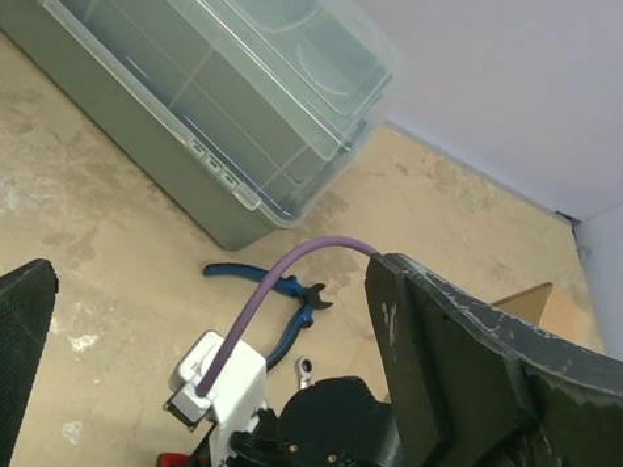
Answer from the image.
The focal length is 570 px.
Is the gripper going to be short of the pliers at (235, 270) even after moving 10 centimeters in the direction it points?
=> Yes.
